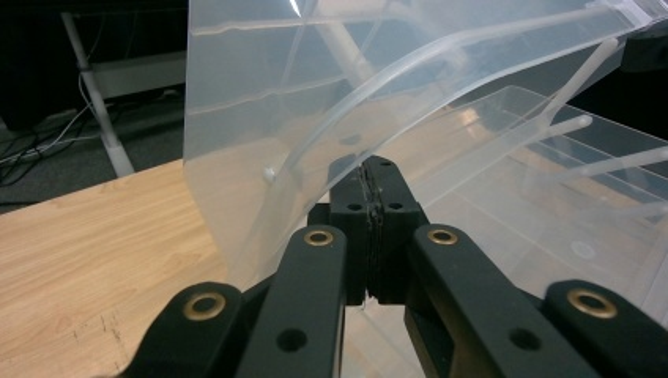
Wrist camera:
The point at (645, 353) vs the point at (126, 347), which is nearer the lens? The point at (645, 353).
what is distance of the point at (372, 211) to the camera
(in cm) Around 9.1 cm.
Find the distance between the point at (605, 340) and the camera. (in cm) Around 4.9 cm.
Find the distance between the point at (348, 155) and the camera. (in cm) Around 9.6 cm.
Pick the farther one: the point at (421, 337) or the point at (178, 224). The point at (178, 224).
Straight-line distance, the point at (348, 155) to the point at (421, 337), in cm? Around 5.0 cm.
